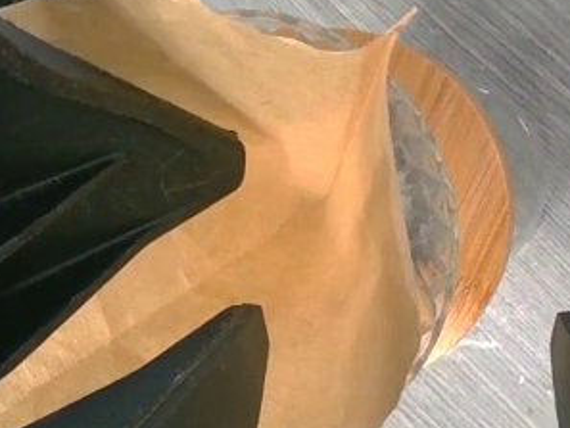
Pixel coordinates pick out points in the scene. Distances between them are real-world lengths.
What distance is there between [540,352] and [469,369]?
0.034 metres

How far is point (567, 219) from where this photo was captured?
0.341 meters

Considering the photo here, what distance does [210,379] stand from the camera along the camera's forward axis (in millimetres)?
116

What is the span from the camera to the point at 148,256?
0.198m

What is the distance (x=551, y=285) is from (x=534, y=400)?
0.173ft

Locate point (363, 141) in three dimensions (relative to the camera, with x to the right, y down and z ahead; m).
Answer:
(0.016, -0.014, 0.164)

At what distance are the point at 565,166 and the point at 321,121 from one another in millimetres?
202

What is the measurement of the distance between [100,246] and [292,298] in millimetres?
43

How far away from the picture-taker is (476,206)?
0.211 meters

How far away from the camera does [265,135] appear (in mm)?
184

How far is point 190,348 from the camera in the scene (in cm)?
12.4

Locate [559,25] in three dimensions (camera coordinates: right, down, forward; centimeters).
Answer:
(11.5, -7.9, 33.4)

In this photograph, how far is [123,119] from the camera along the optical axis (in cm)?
15.4

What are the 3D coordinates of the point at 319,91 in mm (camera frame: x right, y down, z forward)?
(7, -24, 164)

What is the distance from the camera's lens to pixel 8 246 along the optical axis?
0.143 meters

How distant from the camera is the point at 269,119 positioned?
17.9 cm
